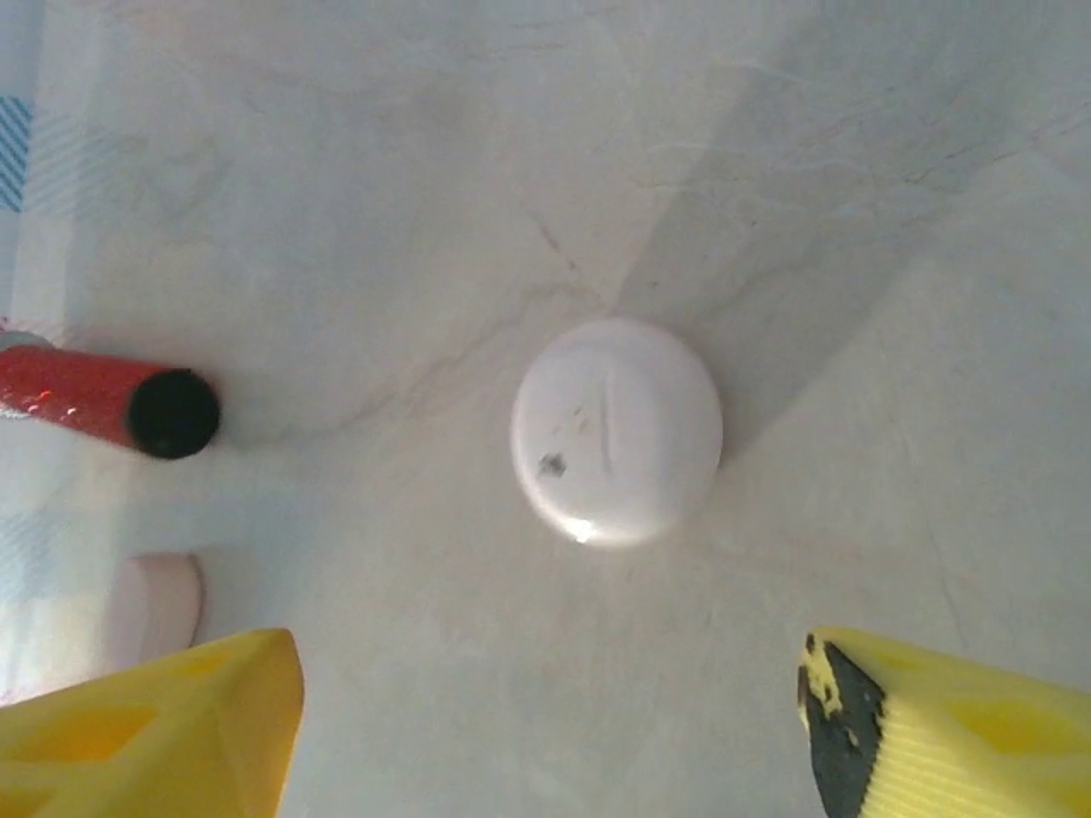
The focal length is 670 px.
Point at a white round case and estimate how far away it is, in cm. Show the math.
Location: (617, 430)
Endpoints: (617, 319), (617, 546)
Size in pixels = 546 − 319 = 227 px
True size ≈ 4.9 cm
Depth = focal length × true size / size in pixels = 670 × 4.9 / 227 = 14.5 cm
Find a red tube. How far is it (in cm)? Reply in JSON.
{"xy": [103, 403], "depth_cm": 27.0}
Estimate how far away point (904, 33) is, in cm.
12.6
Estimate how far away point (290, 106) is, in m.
0.263
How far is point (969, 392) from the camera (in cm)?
11.7
